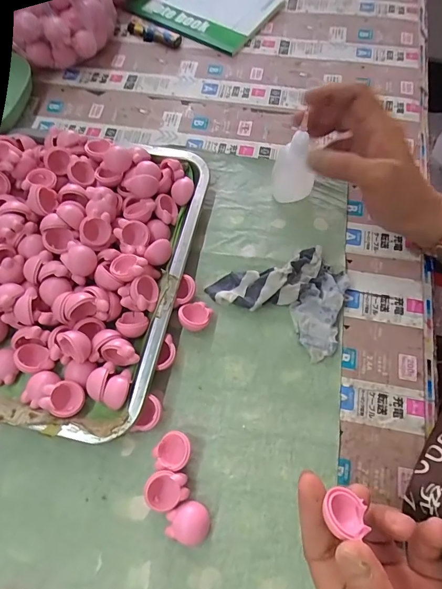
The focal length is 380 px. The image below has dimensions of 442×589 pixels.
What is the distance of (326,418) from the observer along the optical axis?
32.9 centimetres

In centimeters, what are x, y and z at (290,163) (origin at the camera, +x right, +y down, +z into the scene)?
(6.4, -12.2, 35.6)

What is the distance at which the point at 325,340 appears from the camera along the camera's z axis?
0.353m

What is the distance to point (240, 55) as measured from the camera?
512 mm

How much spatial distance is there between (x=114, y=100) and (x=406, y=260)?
401 millimetres

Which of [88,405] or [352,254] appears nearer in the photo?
[88,405]

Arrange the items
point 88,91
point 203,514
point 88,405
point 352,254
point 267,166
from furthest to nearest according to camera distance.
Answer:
point 88,91 > point 267,166 > point 352,254 > point 88,405 > point 203,514

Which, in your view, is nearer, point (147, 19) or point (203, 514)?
point (203, 514)

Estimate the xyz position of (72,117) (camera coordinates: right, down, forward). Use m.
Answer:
(-0.186, -0.222, 0.479)

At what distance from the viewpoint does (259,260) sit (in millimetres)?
386

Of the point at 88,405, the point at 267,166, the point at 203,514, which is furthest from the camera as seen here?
the point at 267,166

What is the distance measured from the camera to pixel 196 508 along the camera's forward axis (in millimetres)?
299

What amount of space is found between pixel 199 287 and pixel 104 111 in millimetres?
277

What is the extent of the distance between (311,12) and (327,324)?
1.559ft

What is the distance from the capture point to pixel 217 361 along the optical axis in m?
0.353

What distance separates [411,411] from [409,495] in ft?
0.247

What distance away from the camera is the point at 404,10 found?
0.519m

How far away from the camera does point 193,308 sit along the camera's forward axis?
1.184ft

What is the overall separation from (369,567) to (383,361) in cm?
18.2

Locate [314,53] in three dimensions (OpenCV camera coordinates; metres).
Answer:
(0.123, -0.318, 0.503)

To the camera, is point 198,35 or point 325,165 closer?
point 325,165

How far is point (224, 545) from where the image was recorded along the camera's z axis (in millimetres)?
295

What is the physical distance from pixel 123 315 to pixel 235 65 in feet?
1.210
